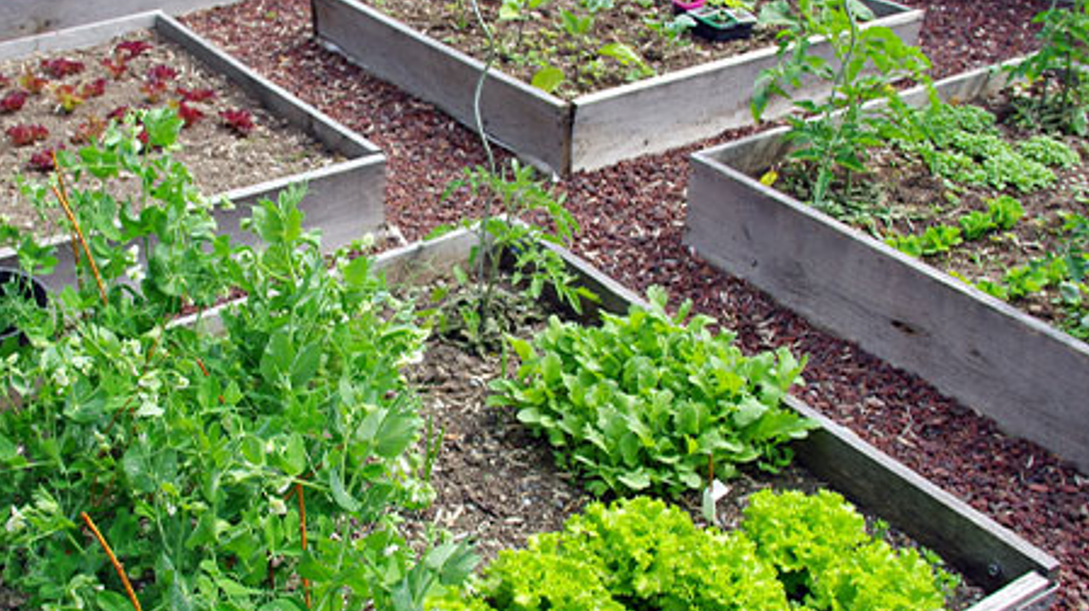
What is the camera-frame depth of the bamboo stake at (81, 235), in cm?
277.1
